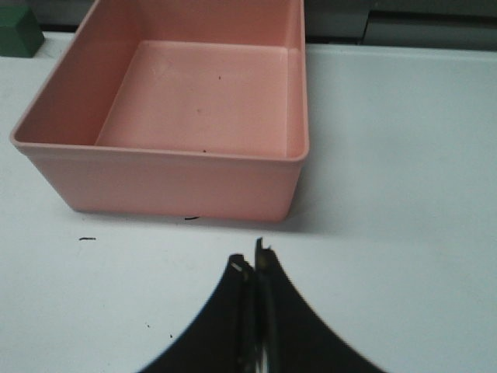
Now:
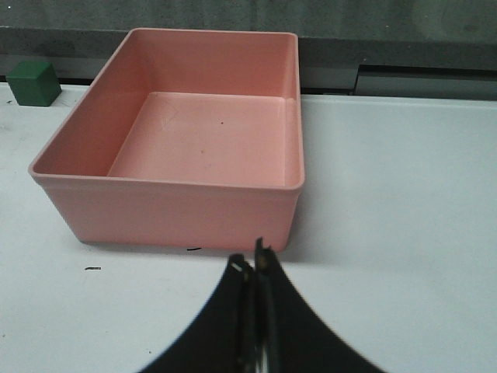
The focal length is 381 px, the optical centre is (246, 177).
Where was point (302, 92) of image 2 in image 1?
[307, 41]
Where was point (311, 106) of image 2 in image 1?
[316, 58]
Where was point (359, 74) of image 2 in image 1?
[369, 20]
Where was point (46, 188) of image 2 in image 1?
[31, 157]
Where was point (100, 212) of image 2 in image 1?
[91, 183]
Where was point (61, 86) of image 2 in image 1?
[44, 34]
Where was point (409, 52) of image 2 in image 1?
out of view
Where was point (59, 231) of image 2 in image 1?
[50, 198]
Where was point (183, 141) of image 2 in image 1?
[178, 98]
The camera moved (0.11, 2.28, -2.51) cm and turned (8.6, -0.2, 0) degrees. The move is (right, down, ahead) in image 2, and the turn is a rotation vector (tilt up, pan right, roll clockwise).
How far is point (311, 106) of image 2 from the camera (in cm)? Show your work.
In image 1: (316, 58)
Lens distortion: small
With the camera's turn undone = (316, 58) rotated by (-8.6, 0.2, 0) degrees = (315, 118)
Disparity in y = 118 - 106 = 12 px
Pixels from centre = 118 - 177 = -59 px
Depth = (focal length * move down - pixels from centre * move ahead) / disparity = (381 * 2.28 - (-59) * (-2.51)) / 12 = (868.68 - 148.09) / 12 = 720.59 / 12 = 60.0 cm
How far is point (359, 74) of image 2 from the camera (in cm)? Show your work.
In image 1: (369, 20)
Lens distortion: small
With the camera's turn undone = (369, 20) rotated by (-8.6, 0.2, 0) degrees = (365, 83)
Disparity in y = 83 - 74 = 9 px, too small to triangulate
Depth by eye ≈ 60.5 cm
